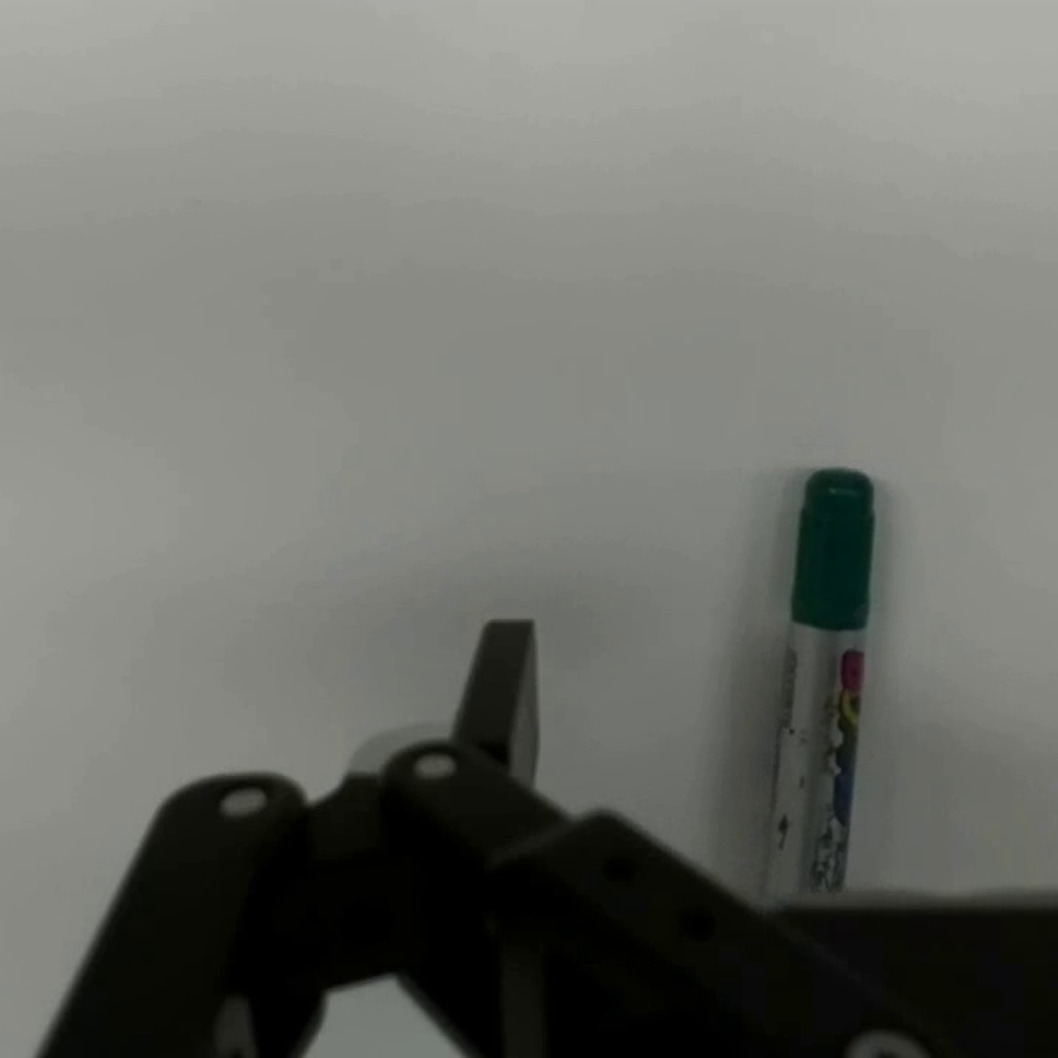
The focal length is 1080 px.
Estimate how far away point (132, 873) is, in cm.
9.8
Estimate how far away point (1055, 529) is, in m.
0.248
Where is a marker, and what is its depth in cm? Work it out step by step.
Pixel: (823, 673)
Endpoints: (784, 682), (861, 690)
Apparent size = √((861 − 784)² + (690 − 682)²) = 77 px
Physical size ≈ 1.7 cm
Depth = focal length × physical size / apparent size = 1080 × 1.7 / 77 = 23.8 cm
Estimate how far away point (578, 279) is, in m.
0.233
